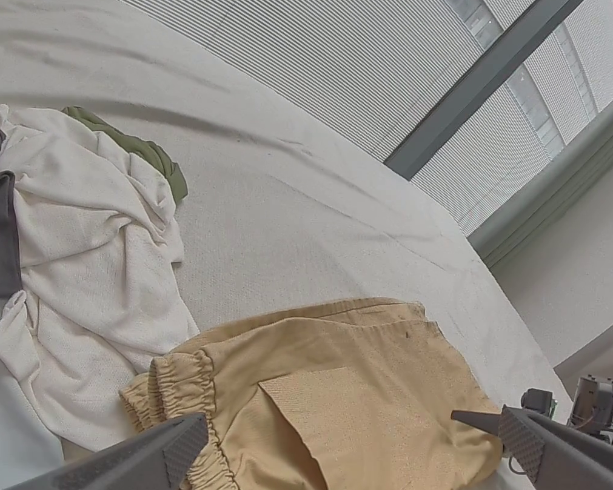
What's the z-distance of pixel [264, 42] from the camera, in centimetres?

102.7cm

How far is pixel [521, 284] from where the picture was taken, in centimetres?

174.4cm

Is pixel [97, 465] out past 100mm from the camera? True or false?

false

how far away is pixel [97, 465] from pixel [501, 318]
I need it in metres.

1.023m

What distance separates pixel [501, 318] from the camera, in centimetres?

83.0cm

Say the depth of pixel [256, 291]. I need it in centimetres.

32.6cm

